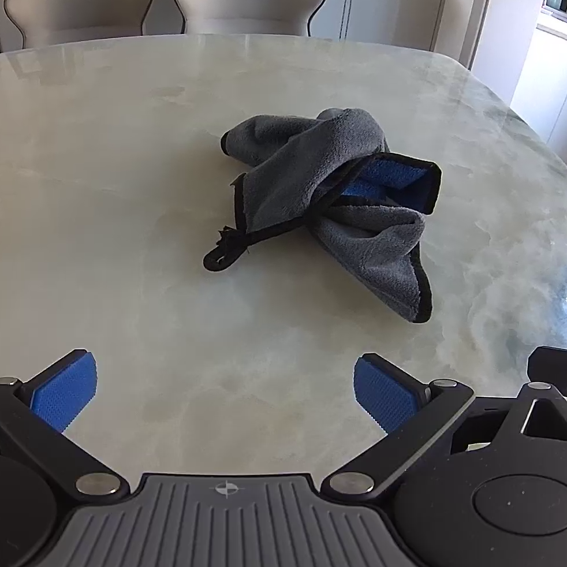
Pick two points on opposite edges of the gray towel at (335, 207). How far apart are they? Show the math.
Real size: about 14.6 cm
Opposite edges: (235, 193), (424, 221)
Apparent size = sqrt((424 - 235)^2 + (221 - 193)^2) = 191 px
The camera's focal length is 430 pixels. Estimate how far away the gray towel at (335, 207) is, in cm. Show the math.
Distance = focal length * real size / apparent size = 430 * 14.6 / 191 = 32.9 cm
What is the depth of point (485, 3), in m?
1.032
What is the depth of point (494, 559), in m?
0.038
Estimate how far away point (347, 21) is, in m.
1.326
